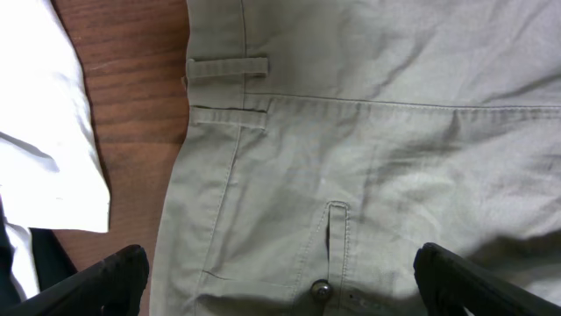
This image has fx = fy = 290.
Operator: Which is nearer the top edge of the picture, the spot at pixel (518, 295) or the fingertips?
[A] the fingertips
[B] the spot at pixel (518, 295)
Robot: A
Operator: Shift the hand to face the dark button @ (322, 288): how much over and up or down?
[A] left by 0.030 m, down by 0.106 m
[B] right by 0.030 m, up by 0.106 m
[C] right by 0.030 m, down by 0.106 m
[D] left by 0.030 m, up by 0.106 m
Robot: C
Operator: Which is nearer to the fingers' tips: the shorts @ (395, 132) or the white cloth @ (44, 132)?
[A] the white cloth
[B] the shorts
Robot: B
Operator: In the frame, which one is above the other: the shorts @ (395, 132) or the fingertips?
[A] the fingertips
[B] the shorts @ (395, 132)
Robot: B
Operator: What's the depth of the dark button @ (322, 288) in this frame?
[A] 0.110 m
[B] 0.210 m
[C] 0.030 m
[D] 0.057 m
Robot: B
